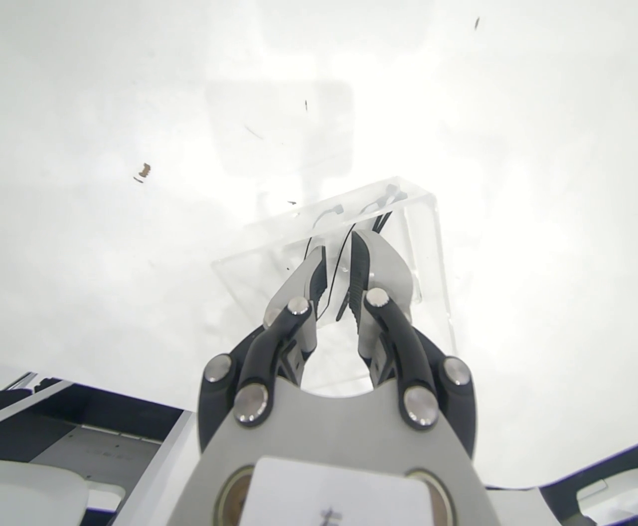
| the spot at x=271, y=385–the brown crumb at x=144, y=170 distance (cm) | 12.3 |
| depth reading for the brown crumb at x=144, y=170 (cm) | 11.3 |
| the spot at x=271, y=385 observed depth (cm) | 6.0 |
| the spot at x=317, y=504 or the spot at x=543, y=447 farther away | spot at x=543, y=447 |
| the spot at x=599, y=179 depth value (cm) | 12.0 |
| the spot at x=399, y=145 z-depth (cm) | 11.1 |
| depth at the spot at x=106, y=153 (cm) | 11.0 |
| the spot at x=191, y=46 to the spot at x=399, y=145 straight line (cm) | 10.0 |
